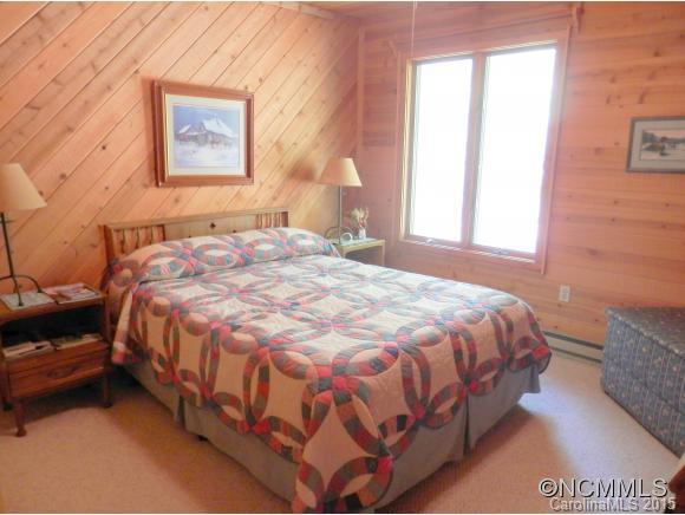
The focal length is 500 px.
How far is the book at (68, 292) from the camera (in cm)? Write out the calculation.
Opposite edges: (42, 290), (99, 294)
Actual size ≈ 31.0 cm
Size in pixels = √((99 - 42)² + (294 - 290)²) = 57 px
Depth = focal length × actual size / size in pixels = 500 × 31.0 / 57 = 271.9 cm
